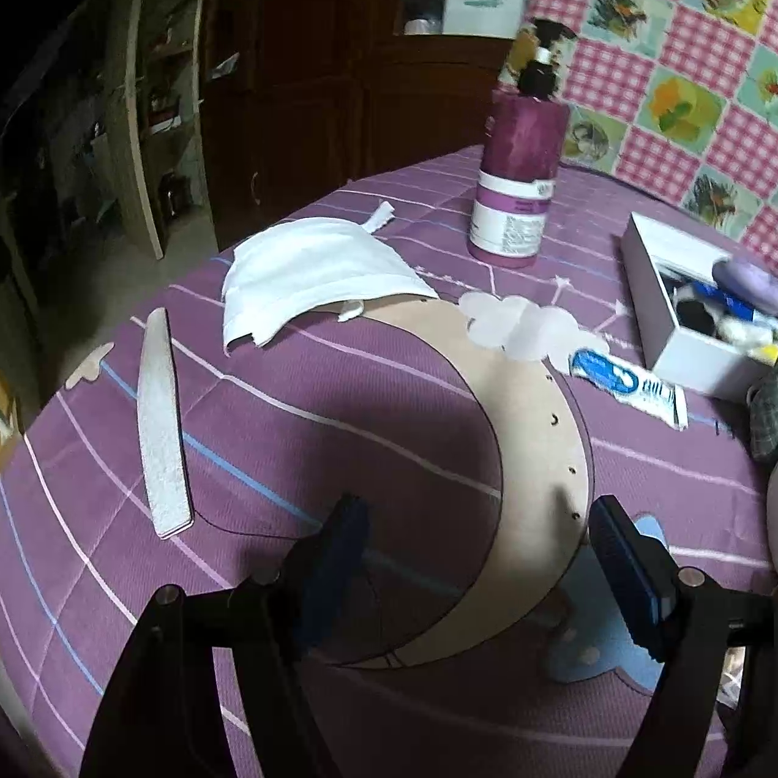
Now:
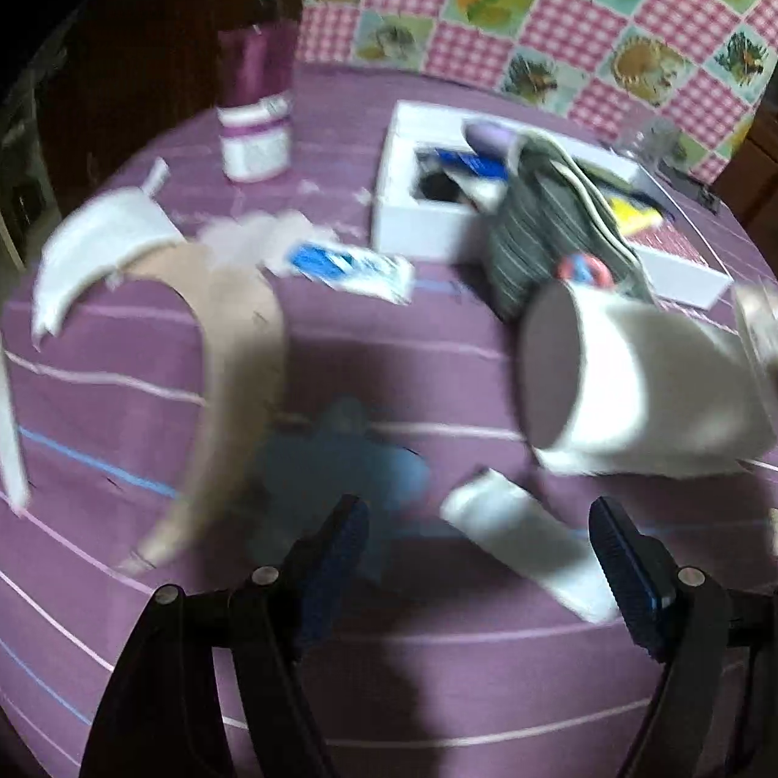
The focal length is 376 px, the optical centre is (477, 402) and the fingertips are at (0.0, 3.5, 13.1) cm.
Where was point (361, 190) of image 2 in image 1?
[614, 299]
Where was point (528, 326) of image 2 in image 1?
out of view
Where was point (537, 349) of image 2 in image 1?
out of view
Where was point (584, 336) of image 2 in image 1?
out of view
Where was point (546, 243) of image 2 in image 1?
out of view
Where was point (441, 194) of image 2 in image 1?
[695, 323]
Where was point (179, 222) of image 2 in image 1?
[422, 275]
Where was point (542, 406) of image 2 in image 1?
out of view
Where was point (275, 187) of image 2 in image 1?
[526, 271]
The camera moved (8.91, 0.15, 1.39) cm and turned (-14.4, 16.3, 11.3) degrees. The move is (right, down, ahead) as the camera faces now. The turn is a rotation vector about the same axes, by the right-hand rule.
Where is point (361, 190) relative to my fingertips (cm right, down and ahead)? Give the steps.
Match in image 1: (614, 299)
Lens distortion: too large to triangulate
Depth ≈ 23.1 cm
Right of the camera ≈ -8.4 cm
Down from the camera ≈ -15.2 cm
Offset = (right, down, depth) − fingertips = (-8.4, -15.2, 23.1) − (0.0, 3.5, 13.1) = (-8.4, -18.7, 10.0) cm
Between the fingers? no
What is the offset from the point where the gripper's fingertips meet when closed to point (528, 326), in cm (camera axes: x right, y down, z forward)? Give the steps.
Match in image 1: out of view, so can't triangulate
Depth ≈ 17.4 cm
Right of the camera = (x − centre x) × depth / focal length = (528 − 477) × 17.4 / 376 = 2.4 cm
Down from the camera = (y − centre y) × depth / focal length = (326 − 402) × 17.4 / 376 = -3.5 cm
Offset = (right, down, depth) − fingertips = (2.4, -3.5, 17.4) − (0.0, 3.5, 13.1) = (2.4, -7.0, 4.3) cm
Between the fingers? no
